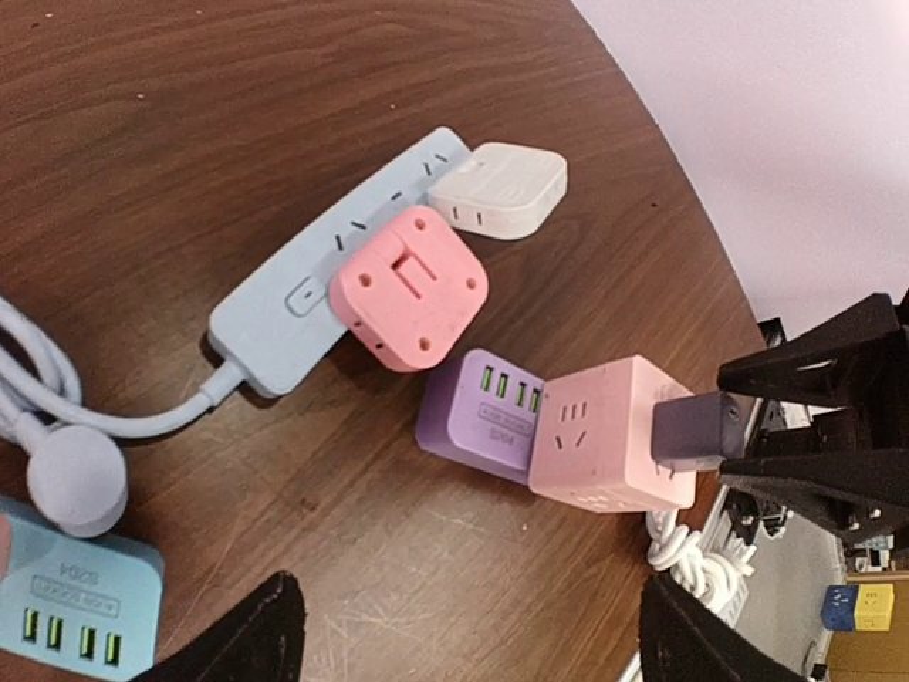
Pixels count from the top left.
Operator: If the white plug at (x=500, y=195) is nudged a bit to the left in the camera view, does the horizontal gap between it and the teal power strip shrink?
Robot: yes
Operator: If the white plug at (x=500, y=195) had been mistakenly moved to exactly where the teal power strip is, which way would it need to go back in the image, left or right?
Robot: right
